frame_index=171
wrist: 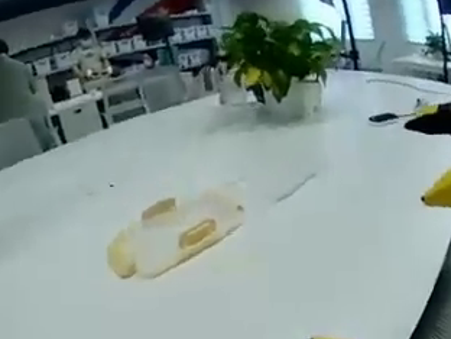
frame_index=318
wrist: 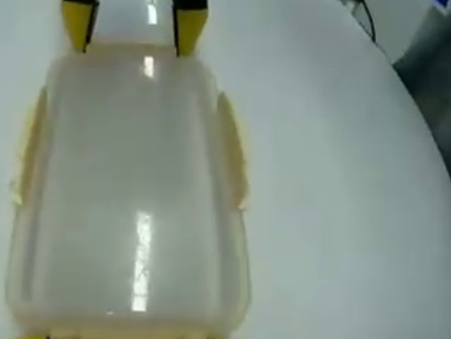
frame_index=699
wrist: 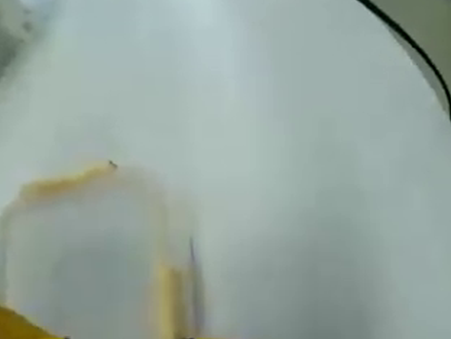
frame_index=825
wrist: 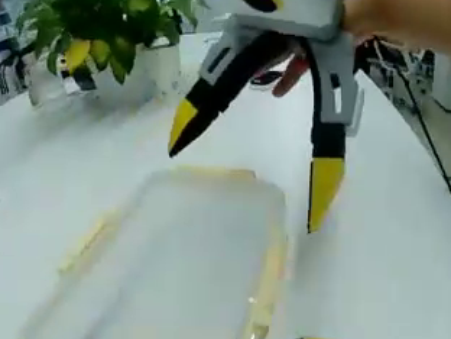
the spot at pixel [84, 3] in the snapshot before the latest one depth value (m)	0.43
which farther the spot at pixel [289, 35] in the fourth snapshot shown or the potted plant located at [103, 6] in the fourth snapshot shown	potted plant located at [103, 6] in the fourth snapshot shown
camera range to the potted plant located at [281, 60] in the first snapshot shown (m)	0.80
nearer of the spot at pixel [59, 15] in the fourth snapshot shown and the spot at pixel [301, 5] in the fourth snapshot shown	spot at pixel [301, 5] in the fourth snapshot shown
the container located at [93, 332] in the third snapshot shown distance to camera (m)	0.17
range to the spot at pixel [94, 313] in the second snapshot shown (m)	0.10
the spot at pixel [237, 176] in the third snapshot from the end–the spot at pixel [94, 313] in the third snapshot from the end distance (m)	0.10
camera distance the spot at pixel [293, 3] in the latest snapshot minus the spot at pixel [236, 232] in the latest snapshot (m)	-0.11
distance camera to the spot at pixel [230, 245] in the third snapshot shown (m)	0.19
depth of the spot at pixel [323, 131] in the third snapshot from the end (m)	0.22
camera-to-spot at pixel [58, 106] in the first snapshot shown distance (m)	2.97
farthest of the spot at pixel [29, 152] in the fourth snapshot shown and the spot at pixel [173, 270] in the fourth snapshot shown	spot at pixel [29, 152] in the fourth snapshot shown
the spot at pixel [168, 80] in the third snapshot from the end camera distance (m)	0.19
